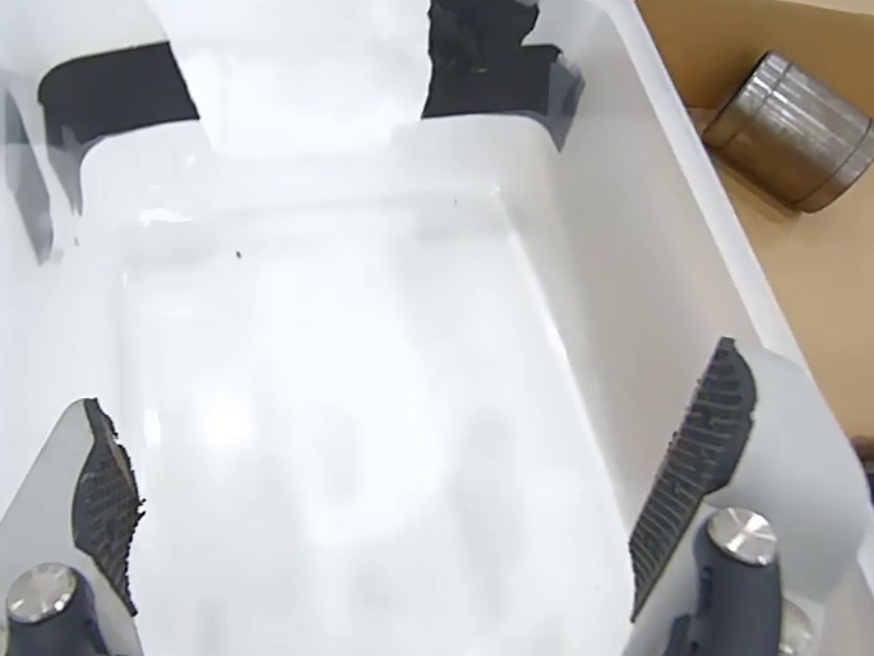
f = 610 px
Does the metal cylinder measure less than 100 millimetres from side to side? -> yes
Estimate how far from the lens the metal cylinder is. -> 281 millimetres
